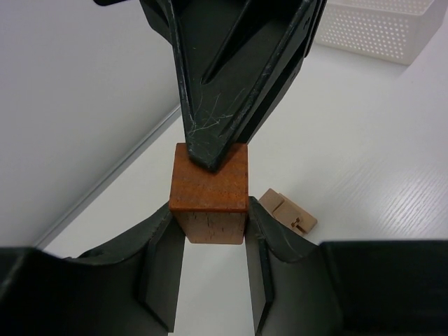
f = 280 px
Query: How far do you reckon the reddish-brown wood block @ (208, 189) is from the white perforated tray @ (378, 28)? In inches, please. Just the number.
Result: 21.2
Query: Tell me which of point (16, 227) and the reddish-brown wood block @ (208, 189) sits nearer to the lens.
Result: reddish-brown wood block @ (208, 189)
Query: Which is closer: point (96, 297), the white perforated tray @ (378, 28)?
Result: point (96, 297)
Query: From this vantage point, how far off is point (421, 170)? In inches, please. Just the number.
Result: 15.8
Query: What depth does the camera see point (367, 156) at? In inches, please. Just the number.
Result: 17.4
